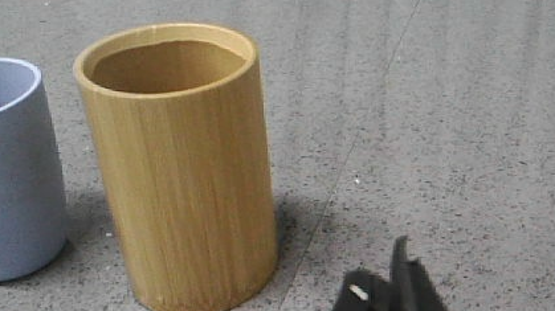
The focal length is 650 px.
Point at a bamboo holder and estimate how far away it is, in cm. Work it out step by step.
Location: (156, 82)
Opposite edges: (156, 26), (230, 309)
Size in the image = √((230 - 156)² + (309 - 26)²) = 293 px
Real size ≈ 15.1 cm
Distance from the camera = focal length · real size / size in the image = 650 · 15.1 / 293 = 33.5 cm
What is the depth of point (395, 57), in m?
0.61
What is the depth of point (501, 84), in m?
0.56
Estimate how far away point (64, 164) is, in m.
0.46
